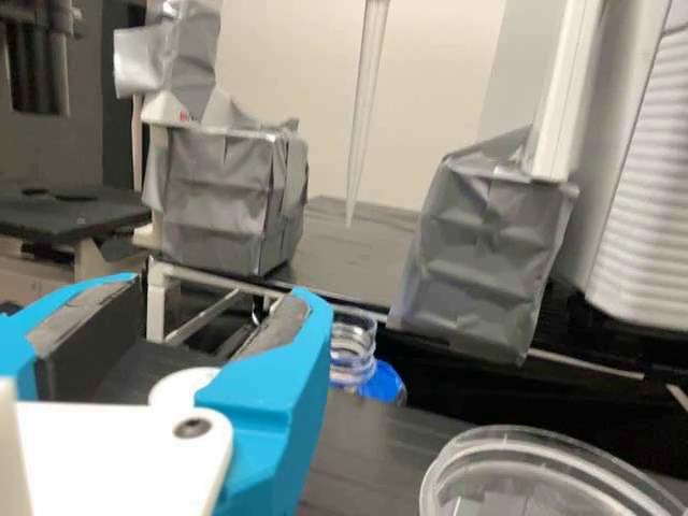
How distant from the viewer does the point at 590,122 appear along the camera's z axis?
0.335m

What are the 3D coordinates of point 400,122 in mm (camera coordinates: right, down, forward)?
(110, -267, 914)

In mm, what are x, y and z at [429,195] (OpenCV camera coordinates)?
(56, -42, 306)

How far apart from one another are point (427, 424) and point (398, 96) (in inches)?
31.00

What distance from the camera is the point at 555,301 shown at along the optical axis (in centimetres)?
42.4

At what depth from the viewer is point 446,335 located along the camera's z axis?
0.328m

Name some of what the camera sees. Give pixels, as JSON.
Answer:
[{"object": "white cap", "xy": [188, 386]}]

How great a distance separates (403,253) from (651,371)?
0.869 ft

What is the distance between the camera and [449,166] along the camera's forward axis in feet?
0.976

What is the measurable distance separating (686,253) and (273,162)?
0.270 meters

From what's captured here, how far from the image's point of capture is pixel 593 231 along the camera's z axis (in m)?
0.308

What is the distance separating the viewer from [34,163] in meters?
0.872

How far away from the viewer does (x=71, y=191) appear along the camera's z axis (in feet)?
1.584

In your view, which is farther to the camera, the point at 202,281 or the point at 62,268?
the point at 62,268

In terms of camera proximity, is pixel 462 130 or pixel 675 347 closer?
pixel 675 347

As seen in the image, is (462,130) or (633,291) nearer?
(633,291)

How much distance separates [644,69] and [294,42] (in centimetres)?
78.5

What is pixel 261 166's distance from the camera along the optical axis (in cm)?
35.4
